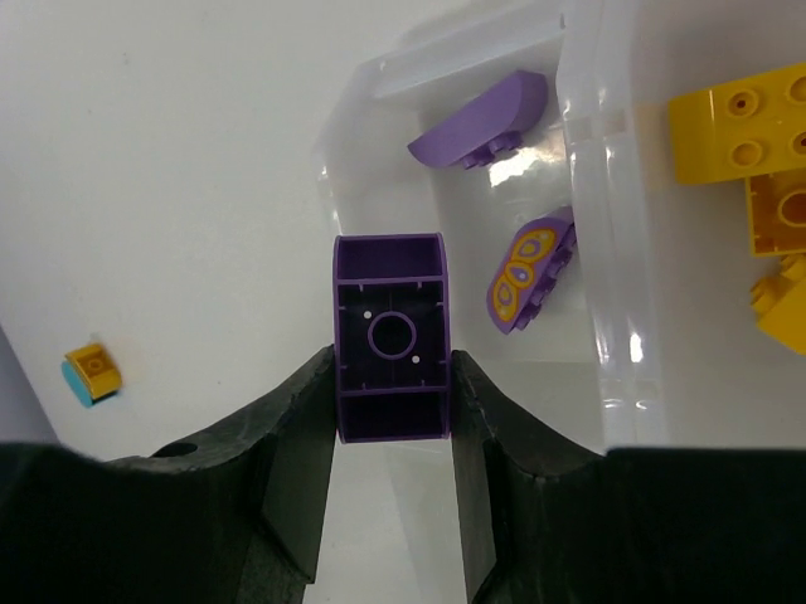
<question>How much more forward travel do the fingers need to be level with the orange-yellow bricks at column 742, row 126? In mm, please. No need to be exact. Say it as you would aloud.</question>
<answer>sixty-four millimetres</answer>
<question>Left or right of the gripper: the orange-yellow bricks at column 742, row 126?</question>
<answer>right</answer>
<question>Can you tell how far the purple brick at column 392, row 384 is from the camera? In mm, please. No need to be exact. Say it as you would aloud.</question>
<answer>one hundred thirty-six millimetres</answer>
